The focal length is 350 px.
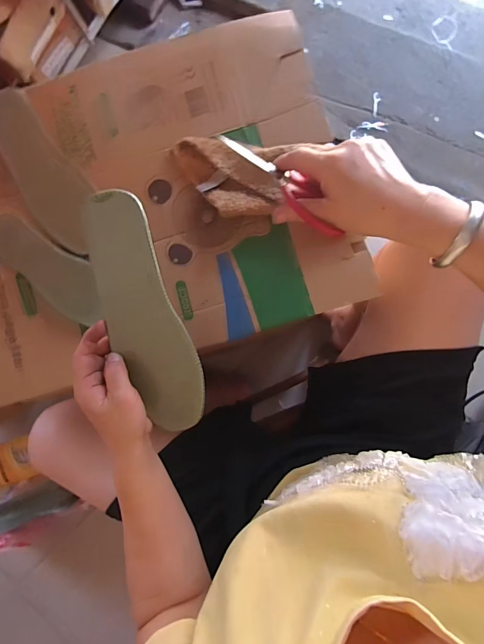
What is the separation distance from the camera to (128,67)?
0.48 metres

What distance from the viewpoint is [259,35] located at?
46.4cm

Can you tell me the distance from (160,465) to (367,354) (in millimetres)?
317

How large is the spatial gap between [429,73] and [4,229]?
3.712 ft

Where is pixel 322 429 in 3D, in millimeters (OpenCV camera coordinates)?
(119, 160, 524)

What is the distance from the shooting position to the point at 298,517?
29.5cm

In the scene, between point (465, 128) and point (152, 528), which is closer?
point (152, 528)

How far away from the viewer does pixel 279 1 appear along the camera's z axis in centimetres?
97.4

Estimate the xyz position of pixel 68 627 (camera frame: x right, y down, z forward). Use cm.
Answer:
(-45.0, 79.3, 92.0)

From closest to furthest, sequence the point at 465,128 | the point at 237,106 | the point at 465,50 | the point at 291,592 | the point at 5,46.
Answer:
the point at 291,592 < the point at 237,106 < the point at 5,46 < the point at 465,128 < the point at 465,50

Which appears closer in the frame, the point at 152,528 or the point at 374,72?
the point at 152,528

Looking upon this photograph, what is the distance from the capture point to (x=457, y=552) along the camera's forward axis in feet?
0.68

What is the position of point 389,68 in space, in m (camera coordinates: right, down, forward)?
(0.413, -0.710, 0.989)

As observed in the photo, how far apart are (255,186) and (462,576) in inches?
16.11

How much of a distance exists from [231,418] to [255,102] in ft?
1.59

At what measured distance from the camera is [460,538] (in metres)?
0.21

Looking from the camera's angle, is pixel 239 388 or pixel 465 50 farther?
pixel 465 50

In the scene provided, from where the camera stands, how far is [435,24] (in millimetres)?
1181

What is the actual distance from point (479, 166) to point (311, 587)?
1119 mm

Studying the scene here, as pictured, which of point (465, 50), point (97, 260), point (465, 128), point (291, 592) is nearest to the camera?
point (291, 592)

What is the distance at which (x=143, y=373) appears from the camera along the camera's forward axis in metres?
0.39

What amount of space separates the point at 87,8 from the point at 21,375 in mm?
880

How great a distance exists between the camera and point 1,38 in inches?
27.68
